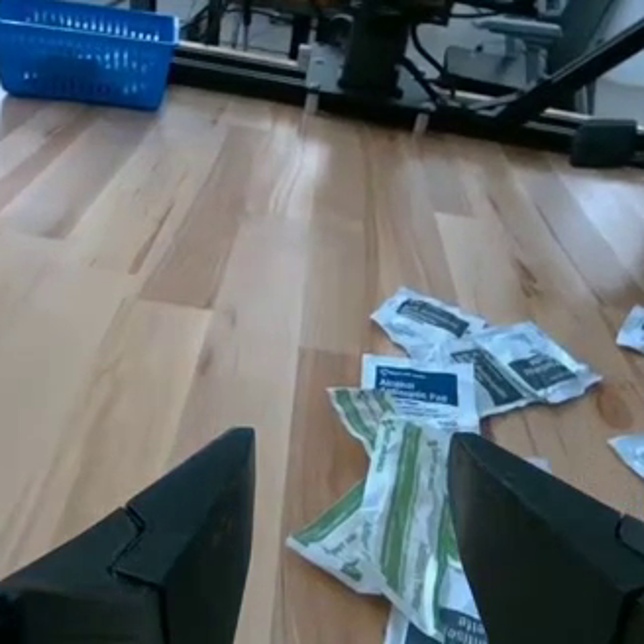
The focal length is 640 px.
How far must the end effector move forward until its tips are level with the long green-striped strip at pixel (407,462), in centimetres?
11.8

What lateral offset separates the long green-striped strip at pixel (407,462) from the gripper's fingertips, in centimetres? Positive means right.
2.9

